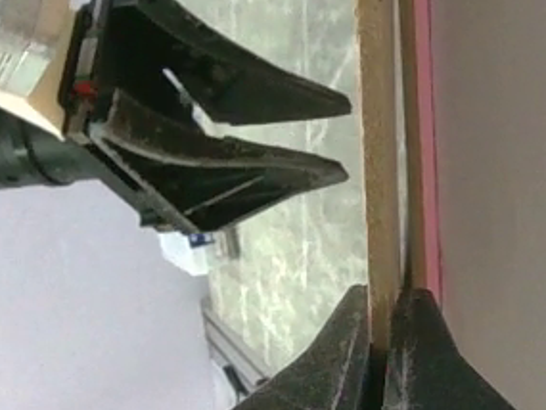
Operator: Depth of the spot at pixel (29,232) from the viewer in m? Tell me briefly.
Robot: 0.903 meters, roughly.
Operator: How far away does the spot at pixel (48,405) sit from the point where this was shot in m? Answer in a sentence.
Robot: The camera is 0.945 meters from the spot at pixel (48,405).
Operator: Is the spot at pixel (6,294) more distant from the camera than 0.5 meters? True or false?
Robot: True.
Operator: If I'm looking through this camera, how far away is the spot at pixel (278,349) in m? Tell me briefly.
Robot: Depth: 0.751 meters.
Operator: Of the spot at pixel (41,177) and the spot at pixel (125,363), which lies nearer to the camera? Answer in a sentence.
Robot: That would be the spot at pixel (41,177).
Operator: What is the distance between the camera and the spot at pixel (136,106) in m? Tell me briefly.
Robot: Maybe 0.364 meters.
